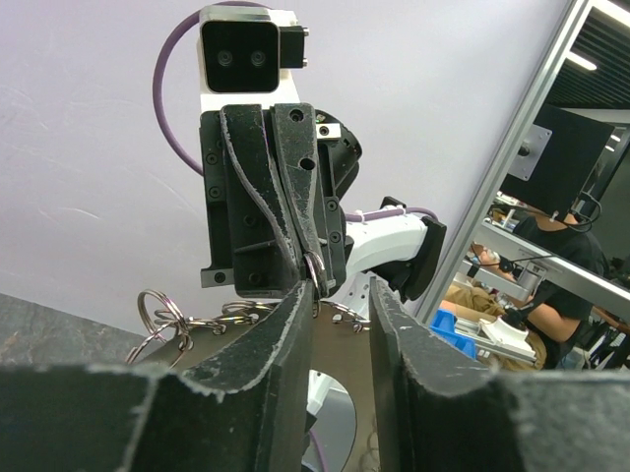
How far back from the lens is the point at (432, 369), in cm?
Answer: Somewhere near 7.4 cm.
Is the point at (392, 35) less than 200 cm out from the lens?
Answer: Yep
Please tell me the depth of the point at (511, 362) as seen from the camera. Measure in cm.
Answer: It's 140.6 cm away.
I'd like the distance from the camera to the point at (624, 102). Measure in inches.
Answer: Maybe 176.0 in.
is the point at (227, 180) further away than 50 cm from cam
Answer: Nope
